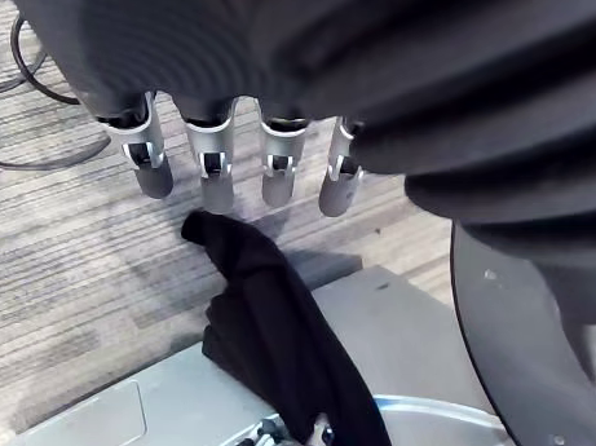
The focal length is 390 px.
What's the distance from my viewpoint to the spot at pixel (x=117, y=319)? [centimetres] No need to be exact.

52

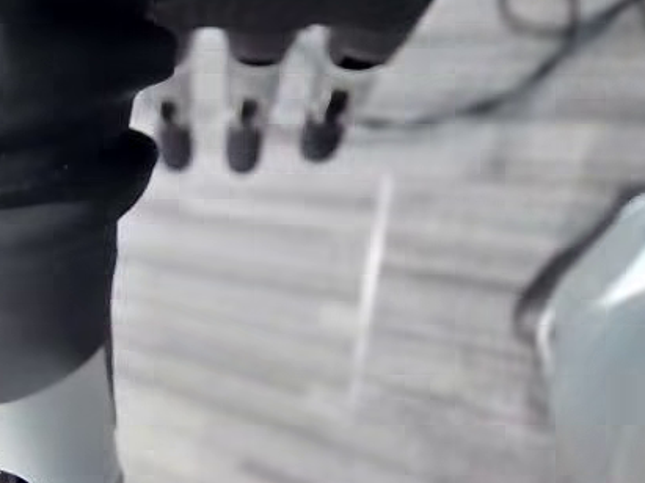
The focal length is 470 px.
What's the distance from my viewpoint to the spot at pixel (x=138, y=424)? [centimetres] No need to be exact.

74

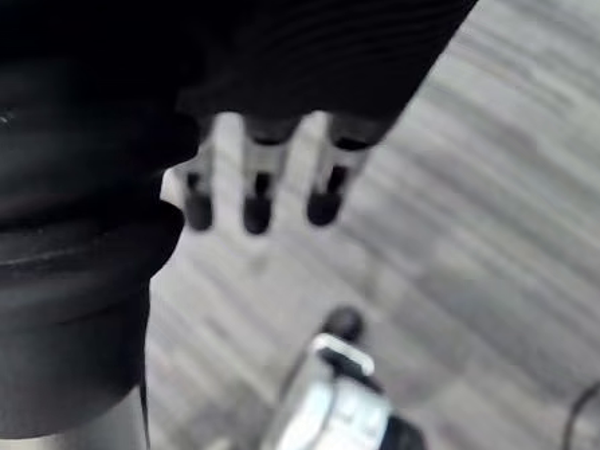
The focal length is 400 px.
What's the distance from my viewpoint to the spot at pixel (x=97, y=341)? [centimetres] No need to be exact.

6

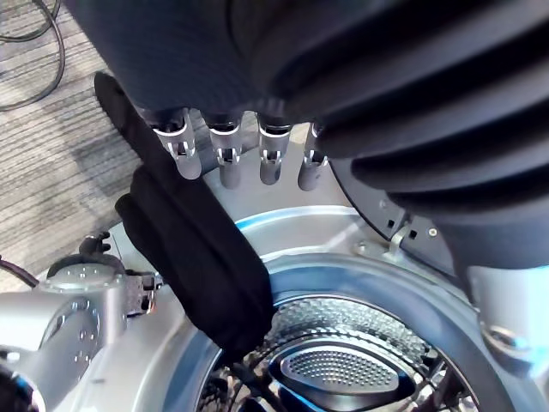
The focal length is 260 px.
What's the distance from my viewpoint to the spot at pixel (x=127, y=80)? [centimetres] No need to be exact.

8

